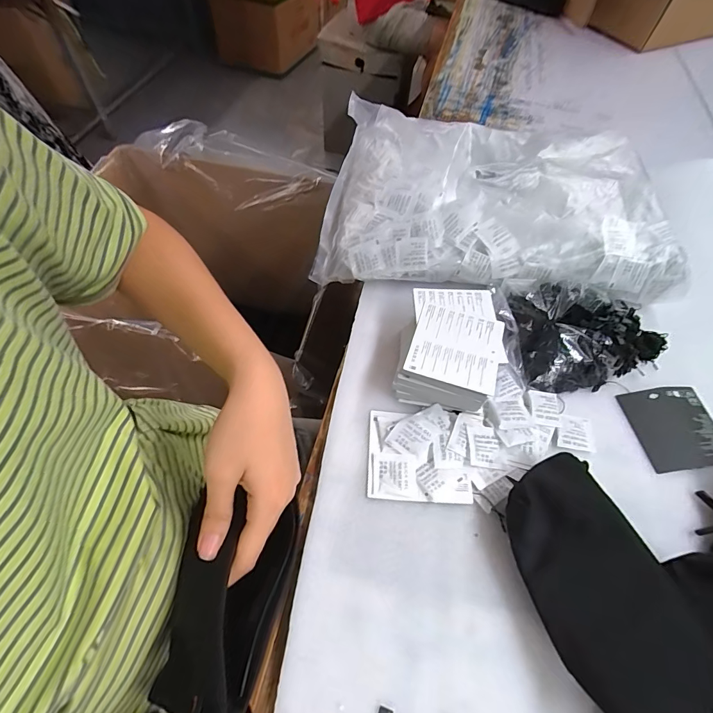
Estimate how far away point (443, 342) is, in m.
0.409
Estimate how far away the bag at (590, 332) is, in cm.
45.6
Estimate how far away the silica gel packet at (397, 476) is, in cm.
38.1
